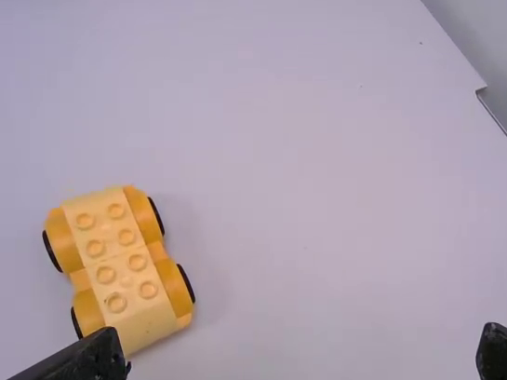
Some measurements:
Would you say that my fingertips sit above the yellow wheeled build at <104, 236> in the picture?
no
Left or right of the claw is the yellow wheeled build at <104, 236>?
left
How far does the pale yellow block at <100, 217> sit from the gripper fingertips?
14.8 cm
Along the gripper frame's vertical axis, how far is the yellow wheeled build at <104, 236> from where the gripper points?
2.2 cm down
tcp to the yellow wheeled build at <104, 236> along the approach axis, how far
9.5 cm
